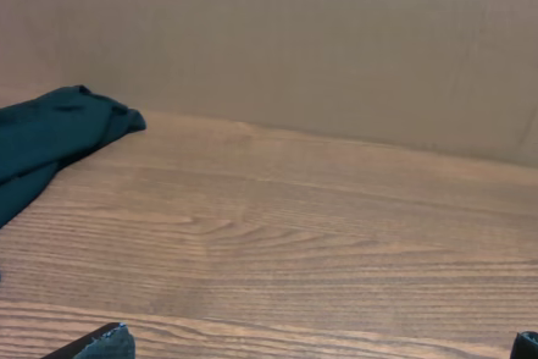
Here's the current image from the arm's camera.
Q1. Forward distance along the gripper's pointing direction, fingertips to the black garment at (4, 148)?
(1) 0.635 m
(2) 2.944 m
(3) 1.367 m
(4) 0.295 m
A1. 4

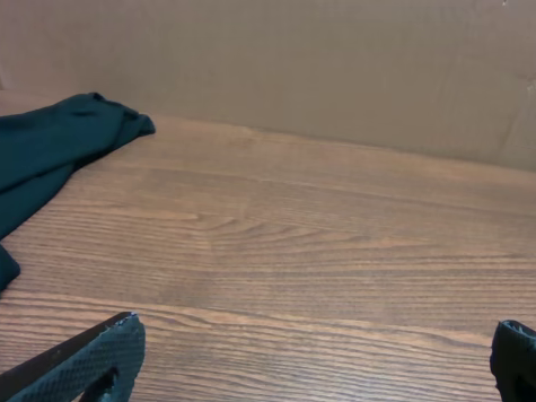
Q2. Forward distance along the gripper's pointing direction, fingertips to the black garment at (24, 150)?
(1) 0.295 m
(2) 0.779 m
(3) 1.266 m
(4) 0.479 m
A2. 1

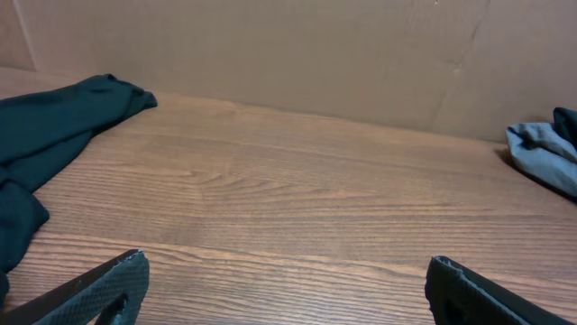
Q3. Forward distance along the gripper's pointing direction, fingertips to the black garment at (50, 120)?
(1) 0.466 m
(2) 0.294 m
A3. 2

